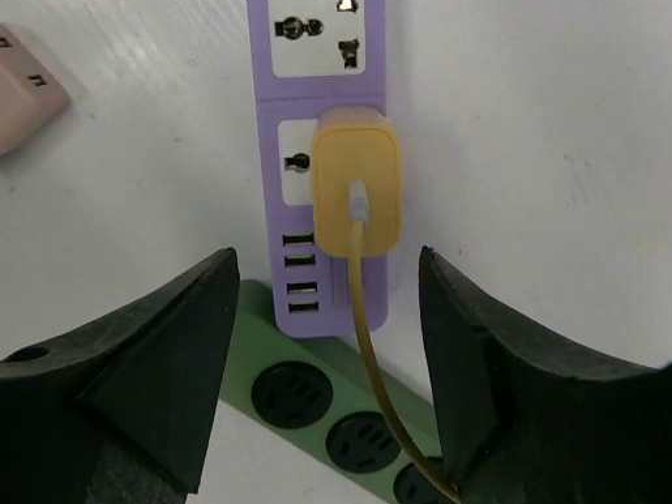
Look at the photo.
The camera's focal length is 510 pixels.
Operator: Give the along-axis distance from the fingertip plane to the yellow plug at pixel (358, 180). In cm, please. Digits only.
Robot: 2.2
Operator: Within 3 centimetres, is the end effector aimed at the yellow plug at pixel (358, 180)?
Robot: Yep.
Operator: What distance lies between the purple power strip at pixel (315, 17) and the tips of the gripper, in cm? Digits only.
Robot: 8.7
